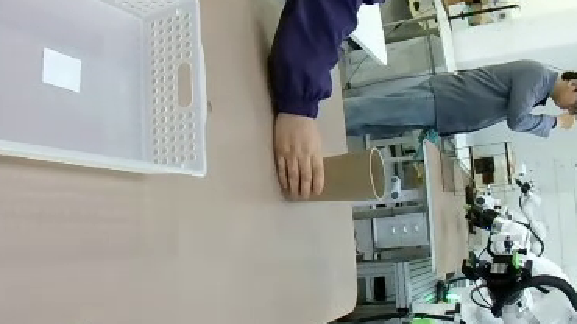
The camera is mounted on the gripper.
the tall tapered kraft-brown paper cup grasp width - 9.9 centimetres.
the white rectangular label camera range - 53.6 centimetres.
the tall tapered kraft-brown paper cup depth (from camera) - 89.2 centimetres.
